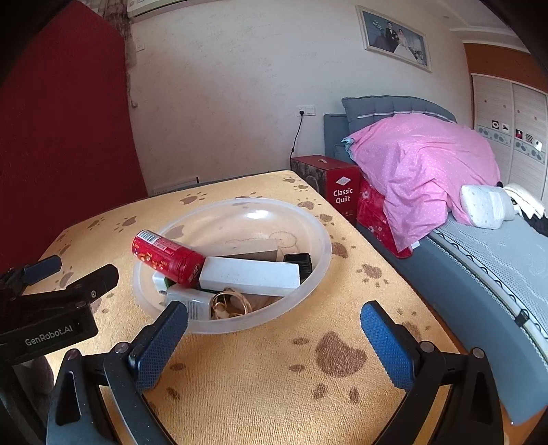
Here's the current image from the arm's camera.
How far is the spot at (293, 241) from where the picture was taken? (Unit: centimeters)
About 27.4 centimeters
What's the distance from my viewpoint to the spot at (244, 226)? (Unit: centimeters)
About 31.4 centimeters
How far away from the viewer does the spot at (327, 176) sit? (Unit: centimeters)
About 122.7 centimeters
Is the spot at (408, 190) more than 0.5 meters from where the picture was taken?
Yep
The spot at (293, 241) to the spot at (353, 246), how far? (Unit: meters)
About 0.079 meters
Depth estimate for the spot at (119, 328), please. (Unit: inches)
About 6.6 inches
